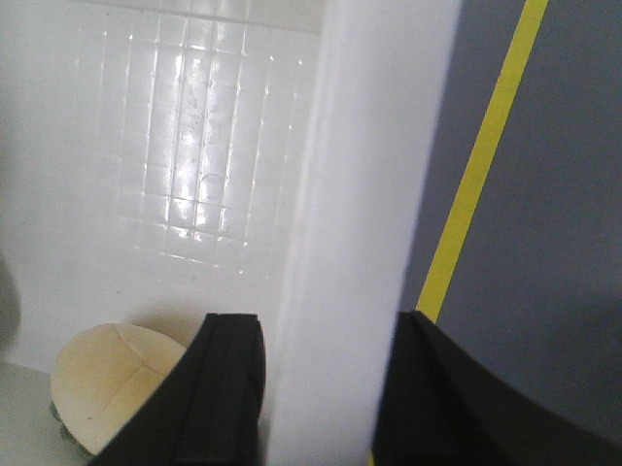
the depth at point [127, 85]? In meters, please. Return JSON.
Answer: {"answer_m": 0.289}
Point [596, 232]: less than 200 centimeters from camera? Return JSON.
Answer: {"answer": true}
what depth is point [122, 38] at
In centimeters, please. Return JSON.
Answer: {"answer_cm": 28.4}
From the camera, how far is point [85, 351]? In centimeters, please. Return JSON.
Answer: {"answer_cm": 26.1}
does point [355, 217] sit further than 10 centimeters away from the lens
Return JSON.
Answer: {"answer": false}
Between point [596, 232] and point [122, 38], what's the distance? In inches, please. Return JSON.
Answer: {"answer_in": 41.7}
